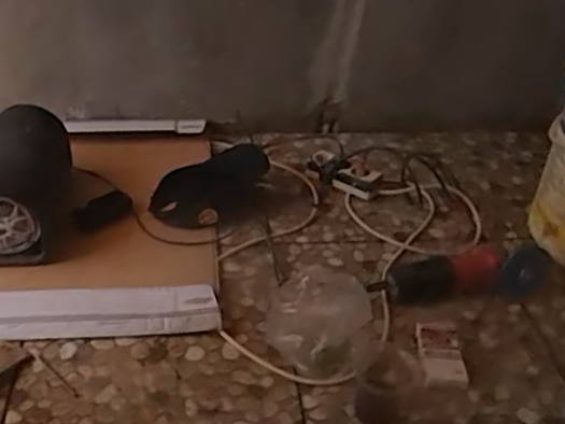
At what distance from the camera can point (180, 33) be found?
4.196 ft

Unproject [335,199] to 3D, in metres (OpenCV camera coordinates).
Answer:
(0.103, -0.024, 1.287)

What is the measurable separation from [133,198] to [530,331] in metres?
0.748

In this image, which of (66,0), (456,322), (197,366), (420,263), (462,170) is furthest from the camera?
(462,170)

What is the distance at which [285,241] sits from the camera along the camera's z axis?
1.188 meters

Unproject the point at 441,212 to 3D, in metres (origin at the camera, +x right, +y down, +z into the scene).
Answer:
(0.307, 0.001, 1.281)

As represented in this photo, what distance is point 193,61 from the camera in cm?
130.9

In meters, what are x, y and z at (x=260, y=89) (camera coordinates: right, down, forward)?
(-0.046, -0.258, 1.382)

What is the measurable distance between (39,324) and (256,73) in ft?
2.212

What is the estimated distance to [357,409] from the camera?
90.1cm

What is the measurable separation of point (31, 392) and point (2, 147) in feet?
1.533

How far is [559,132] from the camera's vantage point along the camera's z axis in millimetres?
1173

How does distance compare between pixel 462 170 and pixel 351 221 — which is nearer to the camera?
pixel 351 221

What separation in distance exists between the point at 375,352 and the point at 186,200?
48.2cm

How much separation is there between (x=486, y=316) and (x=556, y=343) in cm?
11.0

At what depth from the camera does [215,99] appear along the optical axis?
1.360 m

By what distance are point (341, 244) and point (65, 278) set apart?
0.502 meters

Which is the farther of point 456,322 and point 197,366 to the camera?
point 456,322

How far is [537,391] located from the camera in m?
0.959

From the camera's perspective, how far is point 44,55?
1.328 metres

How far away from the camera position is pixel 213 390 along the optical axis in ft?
3.055

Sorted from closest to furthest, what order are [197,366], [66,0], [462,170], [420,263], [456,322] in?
1. [197,366]
2. [456,322]
3. [420,263]
4. [66,0]
5. [462,170]

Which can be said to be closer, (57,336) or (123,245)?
(57,336)
